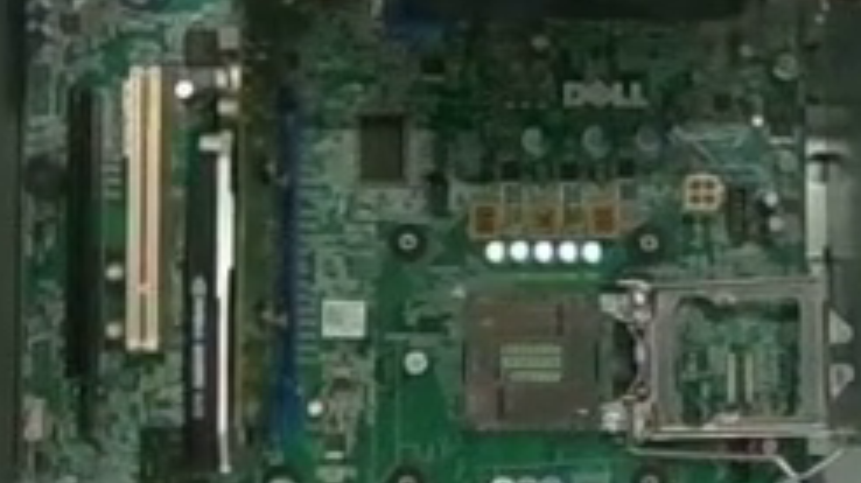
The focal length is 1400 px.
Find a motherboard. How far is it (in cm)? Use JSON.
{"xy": [383, 285], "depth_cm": 43.0}
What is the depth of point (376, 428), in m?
0.429
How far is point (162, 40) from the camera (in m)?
0.431
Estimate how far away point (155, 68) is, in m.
0.417
